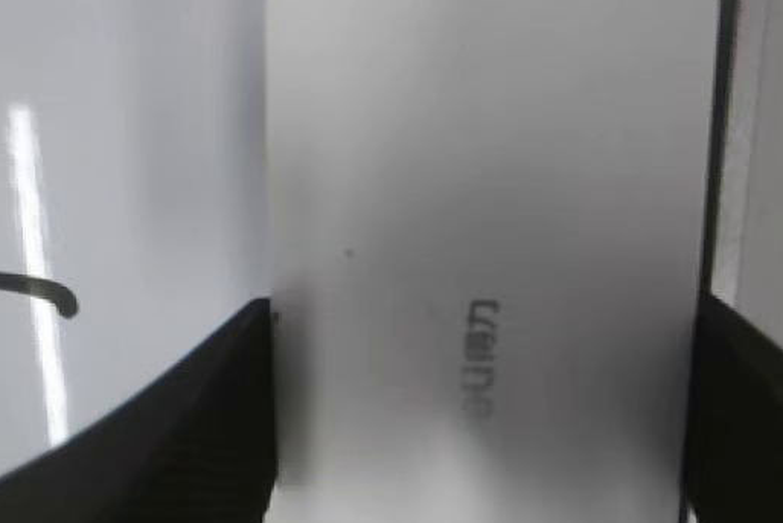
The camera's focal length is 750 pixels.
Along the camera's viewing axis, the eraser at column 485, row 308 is 0.108 m out.
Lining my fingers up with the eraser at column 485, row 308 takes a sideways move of 0.001 m to the right.
